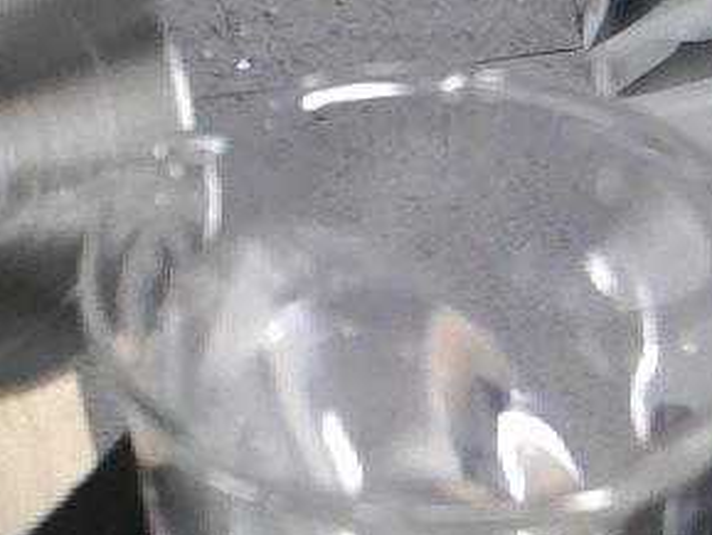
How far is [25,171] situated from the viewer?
119 millimetres

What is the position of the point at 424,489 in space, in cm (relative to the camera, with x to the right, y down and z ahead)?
(0.6, 1.9, 10.6)

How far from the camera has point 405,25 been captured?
435 mm

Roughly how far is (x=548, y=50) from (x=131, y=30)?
421 millimetres

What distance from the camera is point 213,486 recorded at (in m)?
0.08

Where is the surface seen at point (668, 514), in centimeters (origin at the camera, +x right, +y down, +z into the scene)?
(2.7, 2.1, 10.4)

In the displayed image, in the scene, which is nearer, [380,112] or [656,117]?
[380,112]

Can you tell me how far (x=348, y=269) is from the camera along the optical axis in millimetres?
90

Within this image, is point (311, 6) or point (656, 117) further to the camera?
point (656, 117)

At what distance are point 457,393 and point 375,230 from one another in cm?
2.1

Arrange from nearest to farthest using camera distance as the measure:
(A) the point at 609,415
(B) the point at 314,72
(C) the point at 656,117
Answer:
1. (A) the point at 609,415
2. (B) the point at 314,72
3. (C) the point at 656,117

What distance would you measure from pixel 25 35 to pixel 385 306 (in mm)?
47

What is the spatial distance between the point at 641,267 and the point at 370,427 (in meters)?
0.03

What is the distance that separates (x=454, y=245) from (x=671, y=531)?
3.4 centimetres

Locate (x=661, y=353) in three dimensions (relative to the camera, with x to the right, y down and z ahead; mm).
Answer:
(25, 7, 100)

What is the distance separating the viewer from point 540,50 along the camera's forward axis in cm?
51.1

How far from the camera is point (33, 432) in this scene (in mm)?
273

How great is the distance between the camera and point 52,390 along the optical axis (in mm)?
278

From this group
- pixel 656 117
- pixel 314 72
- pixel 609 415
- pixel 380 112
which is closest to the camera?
pixel 380 112

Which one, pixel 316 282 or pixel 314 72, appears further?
pixel 314 72

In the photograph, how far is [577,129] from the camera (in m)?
0.08

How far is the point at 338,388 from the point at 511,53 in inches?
16.21

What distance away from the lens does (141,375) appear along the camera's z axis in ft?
0.25
